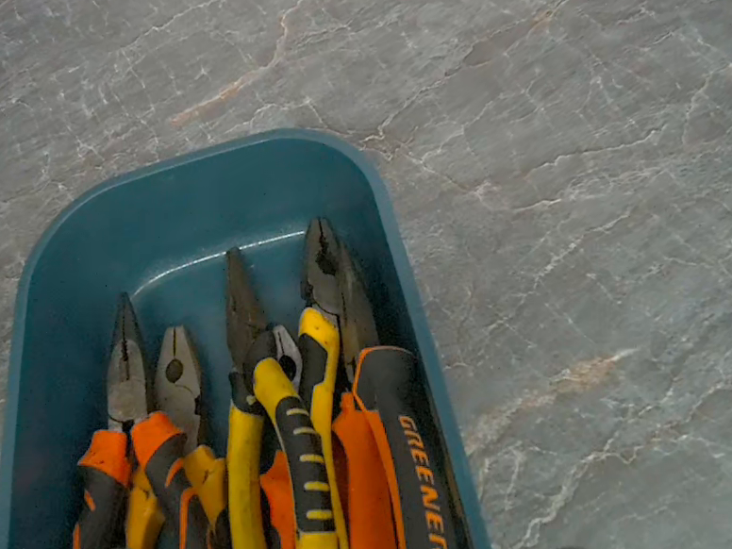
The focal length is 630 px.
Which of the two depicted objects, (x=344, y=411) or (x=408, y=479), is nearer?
(x=408, y=479)

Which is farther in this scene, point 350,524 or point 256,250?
point 256,250

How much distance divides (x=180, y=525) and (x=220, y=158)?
0.484 feet

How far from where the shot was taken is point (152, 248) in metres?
0.32

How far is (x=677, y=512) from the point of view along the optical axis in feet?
0.86

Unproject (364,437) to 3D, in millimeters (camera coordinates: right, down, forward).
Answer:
(-1, 57, 248)

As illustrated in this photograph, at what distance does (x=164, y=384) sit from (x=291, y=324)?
0.07 meters

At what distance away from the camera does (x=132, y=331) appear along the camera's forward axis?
0.29m

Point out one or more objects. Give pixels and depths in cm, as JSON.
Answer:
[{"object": "teal storage box", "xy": [43, 374], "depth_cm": 26.3}]

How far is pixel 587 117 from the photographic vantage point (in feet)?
1.14

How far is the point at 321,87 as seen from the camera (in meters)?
0.39

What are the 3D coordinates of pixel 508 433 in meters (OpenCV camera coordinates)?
(0.060, 0.063, 0.283)

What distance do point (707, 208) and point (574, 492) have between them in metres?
0.15

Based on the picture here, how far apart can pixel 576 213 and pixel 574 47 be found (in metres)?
0.11

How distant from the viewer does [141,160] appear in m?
0.38

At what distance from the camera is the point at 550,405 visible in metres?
0.29

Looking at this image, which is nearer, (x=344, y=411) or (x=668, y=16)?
(x=344, y=411)

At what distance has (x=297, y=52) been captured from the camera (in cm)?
40.2
